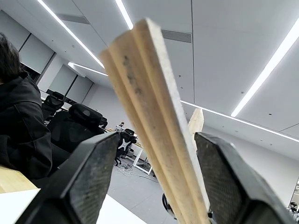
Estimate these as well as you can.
How far off is point (x=44, y=149) from the wooden bar at (x=154, y=121) (millimeters)?
769mm.
Distance of the wooden bar at (x=154, y=121) from the lens (millimeters)?
108mm.
Report the point-to-point distance between point (x=26, y=87) and point (x=38, y=110). In millimeters, please.
126mm.
Compared with point (x=38, y=110), is point (x=158, y=53) closer to the camera? True or false?
True.
quick check: point (x=135, y=33) or point (x=44, y=149) closer to cam?
Point (x=135, y=33).
